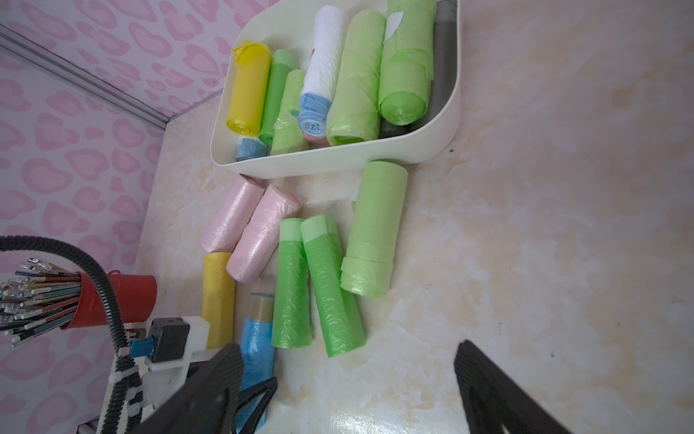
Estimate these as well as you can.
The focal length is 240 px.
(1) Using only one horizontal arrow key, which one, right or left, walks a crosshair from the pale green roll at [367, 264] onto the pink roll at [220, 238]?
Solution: left
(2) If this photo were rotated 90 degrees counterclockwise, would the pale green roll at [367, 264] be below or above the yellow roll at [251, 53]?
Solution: above
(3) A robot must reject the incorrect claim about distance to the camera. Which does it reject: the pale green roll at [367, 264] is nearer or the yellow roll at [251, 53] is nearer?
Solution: the yellow roll is nearer
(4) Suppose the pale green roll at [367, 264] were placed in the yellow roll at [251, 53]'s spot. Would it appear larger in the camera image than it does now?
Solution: no
